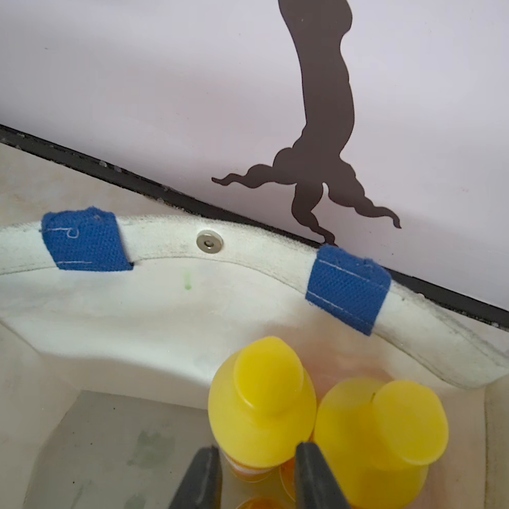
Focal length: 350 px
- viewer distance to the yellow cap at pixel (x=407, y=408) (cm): 13.1
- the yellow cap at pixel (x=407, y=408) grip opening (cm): 2.6
